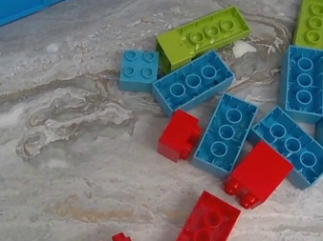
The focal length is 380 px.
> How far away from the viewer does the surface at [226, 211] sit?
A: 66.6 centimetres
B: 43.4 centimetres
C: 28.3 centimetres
C
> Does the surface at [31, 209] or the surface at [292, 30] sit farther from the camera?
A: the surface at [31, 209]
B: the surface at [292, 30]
B
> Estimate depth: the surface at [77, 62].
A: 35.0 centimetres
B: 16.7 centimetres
A
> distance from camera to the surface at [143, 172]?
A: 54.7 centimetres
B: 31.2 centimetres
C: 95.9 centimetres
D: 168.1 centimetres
B
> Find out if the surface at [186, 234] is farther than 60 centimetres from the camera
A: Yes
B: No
B
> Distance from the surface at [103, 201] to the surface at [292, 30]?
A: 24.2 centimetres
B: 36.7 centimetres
A
